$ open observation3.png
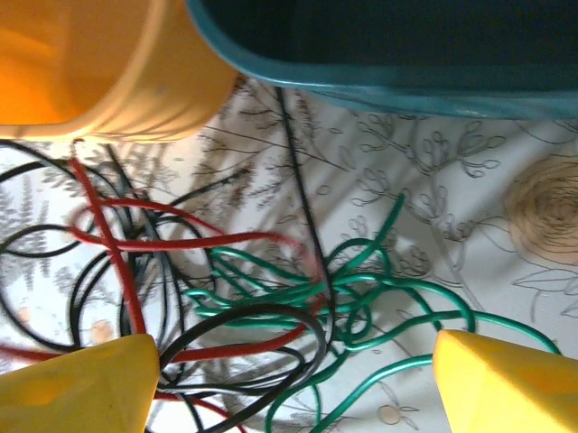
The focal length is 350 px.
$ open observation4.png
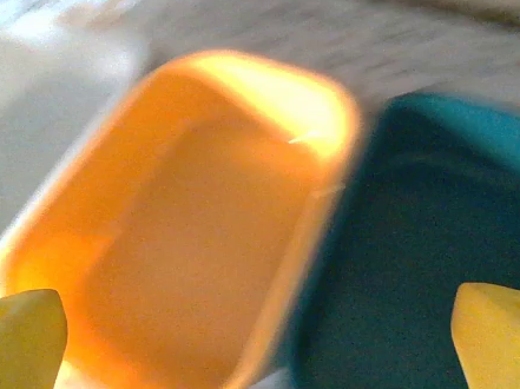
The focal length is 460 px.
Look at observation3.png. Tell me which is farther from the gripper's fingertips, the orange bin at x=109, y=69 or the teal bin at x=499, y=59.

orange bin

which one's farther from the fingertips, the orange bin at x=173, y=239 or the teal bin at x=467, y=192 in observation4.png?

teal bin

